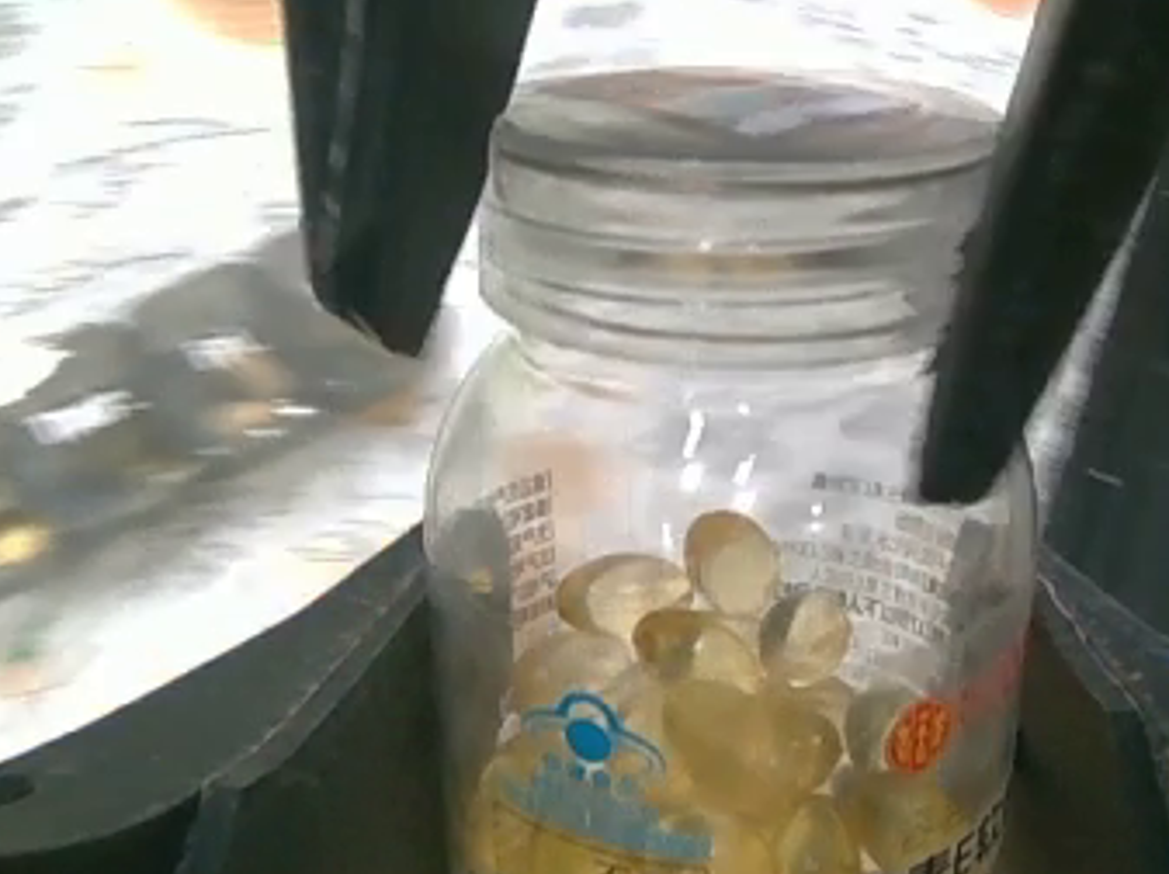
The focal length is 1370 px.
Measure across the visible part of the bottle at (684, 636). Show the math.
True size ≈ 4.6 cm
Edge pixels: (438, 636), (1021, 636)
Size in the image = 1021 - 438 = 583 px
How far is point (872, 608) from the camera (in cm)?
9.6
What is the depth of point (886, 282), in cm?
9.1
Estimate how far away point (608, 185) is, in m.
0.089
